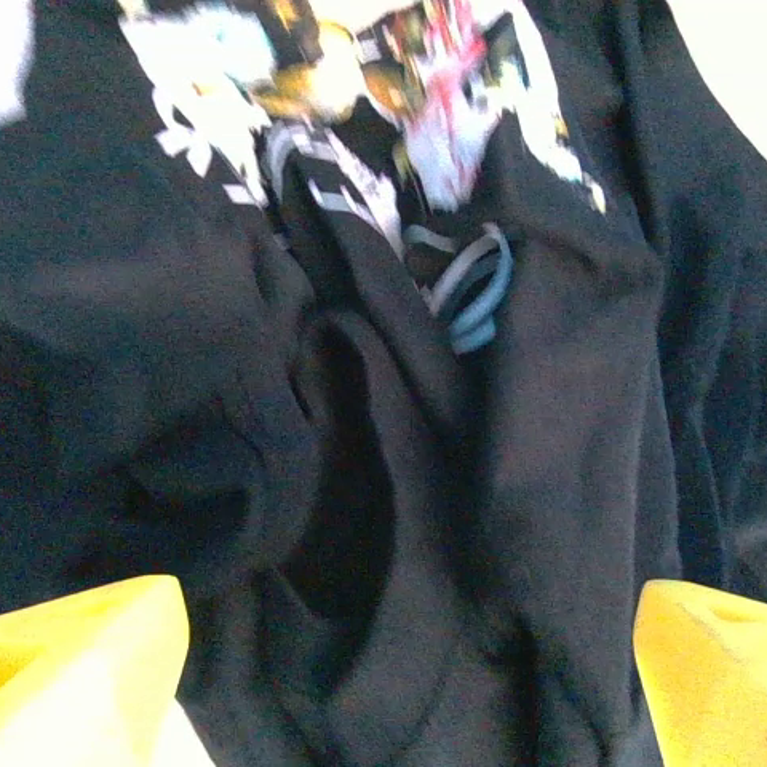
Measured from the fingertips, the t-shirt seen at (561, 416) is 110 mm away.
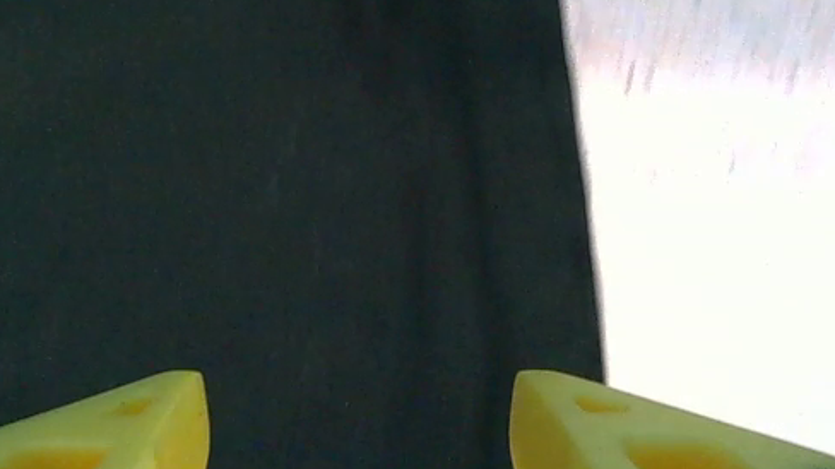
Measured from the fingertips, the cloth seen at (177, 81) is 187 mm away.
